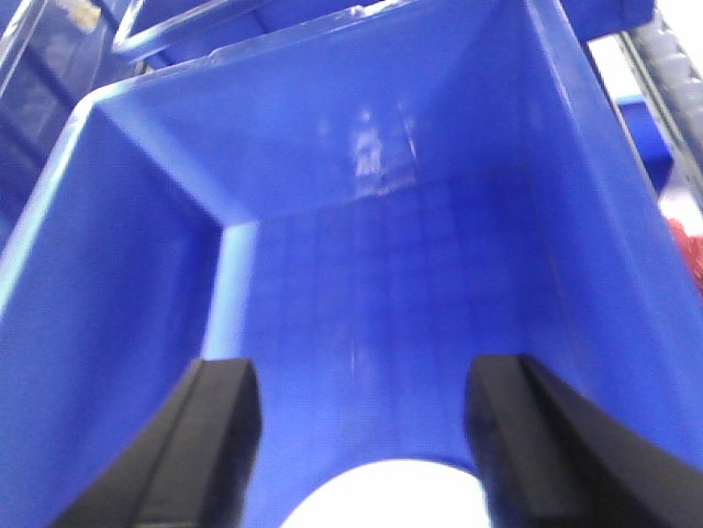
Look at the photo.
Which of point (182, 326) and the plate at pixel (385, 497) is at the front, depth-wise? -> the plate at pixel (385, 497)
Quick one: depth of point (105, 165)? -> roughly 42.5 centimetres
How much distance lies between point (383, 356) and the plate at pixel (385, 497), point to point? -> roughly 10.0 centimetres
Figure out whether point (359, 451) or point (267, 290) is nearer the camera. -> point (359, 451)
